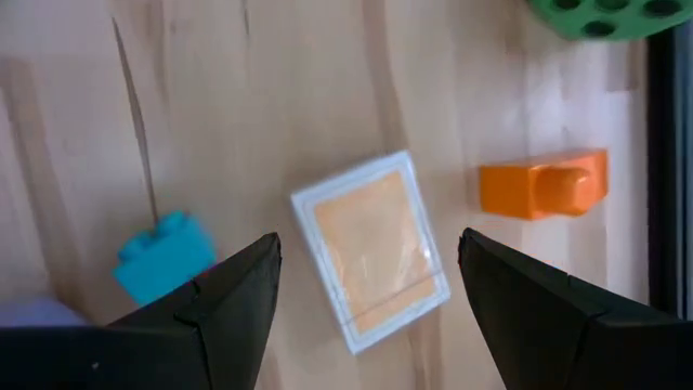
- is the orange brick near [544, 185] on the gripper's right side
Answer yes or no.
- Yes.
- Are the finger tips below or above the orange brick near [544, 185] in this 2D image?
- Below.
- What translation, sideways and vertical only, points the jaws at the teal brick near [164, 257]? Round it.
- Left by 8 cm; down by 2 cm.
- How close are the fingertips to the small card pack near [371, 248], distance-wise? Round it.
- 8 cm.
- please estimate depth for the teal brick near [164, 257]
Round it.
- 14 cm.
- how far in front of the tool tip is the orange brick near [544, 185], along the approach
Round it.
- 8 cm.
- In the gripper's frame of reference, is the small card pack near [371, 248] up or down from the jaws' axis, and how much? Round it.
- Down by 4 cm.
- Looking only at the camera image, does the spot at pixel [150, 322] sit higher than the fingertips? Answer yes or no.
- No.
